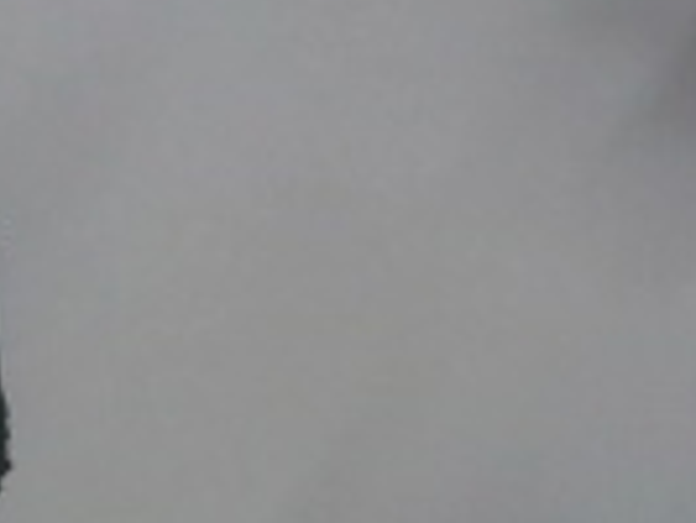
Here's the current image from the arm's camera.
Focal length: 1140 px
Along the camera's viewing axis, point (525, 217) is 13.3 inches out.
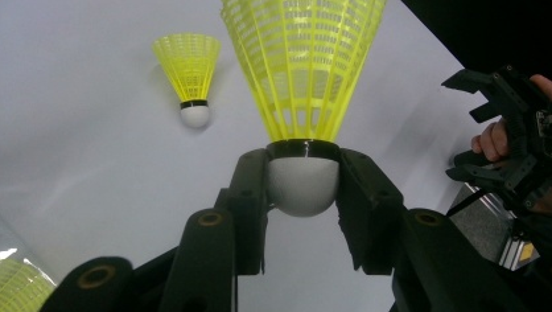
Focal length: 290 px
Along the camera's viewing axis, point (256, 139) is 12.0 inches out.
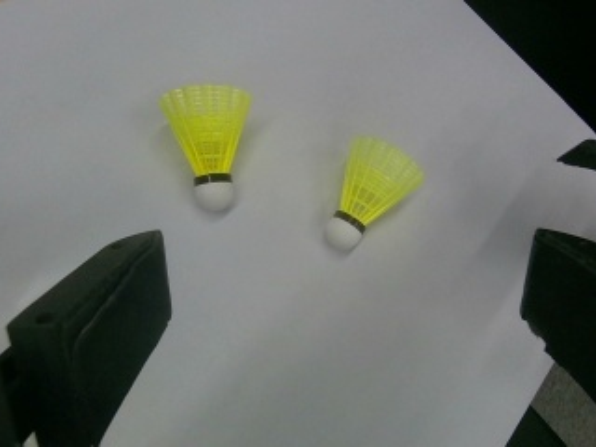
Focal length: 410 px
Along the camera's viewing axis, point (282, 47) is 14.4 inches out.
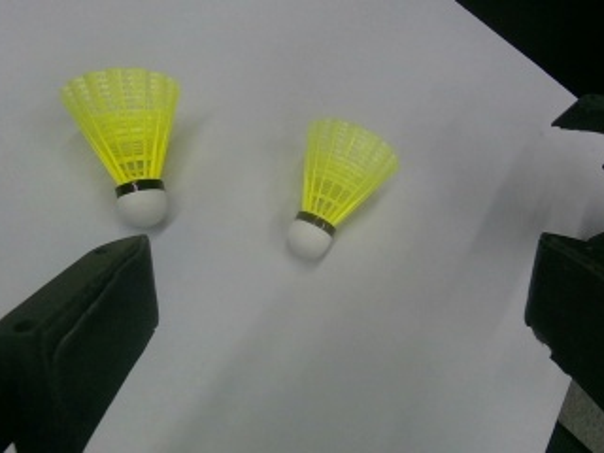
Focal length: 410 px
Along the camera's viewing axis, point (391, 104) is 13.4 inches out.
